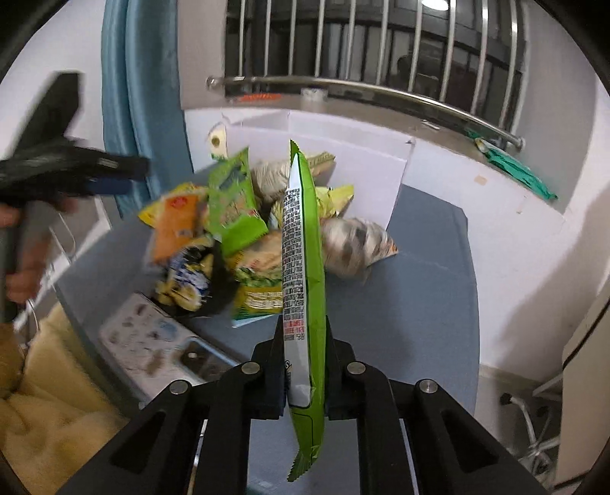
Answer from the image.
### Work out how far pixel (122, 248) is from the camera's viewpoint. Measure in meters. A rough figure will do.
0.27

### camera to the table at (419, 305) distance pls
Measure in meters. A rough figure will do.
0.24

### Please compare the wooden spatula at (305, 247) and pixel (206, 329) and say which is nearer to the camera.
can't see any wooden spatula

